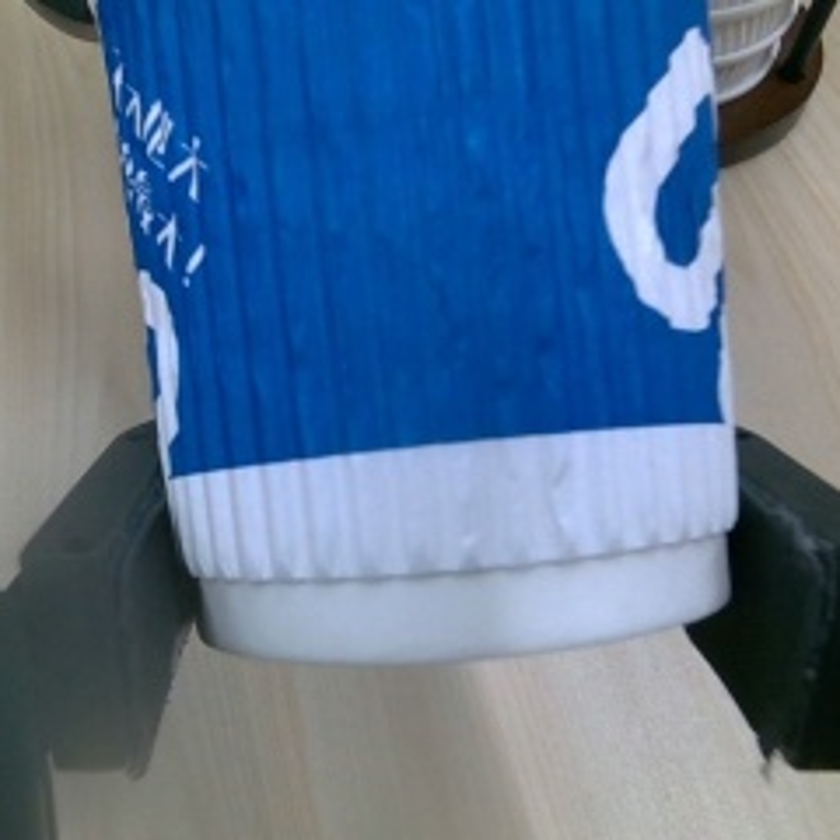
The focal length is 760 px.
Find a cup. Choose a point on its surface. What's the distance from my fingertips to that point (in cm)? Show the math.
Where the fingertips would meet: at (419, 463), depth ≈ 11.2 cm
Cup: at (418, 169), depth ≈ 6.1 cm
Ahead = object depth - fingertip depth = 6.1 - 11.2 = -5.1 cm
Right of the fingertips ≈ -0.4 cm
Down from the fingertips ≈ -2.6 cm
Distance = sqrt(ahead^2 + right^2 + down^2) = sqrt((-5.1)^2 + (-0.4)^2 + (-2.6)^2) = 5.7 cm
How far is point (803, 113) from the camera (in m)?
0.248
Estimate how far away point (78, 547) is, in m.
0.070
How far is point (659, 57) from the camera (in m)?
0.063
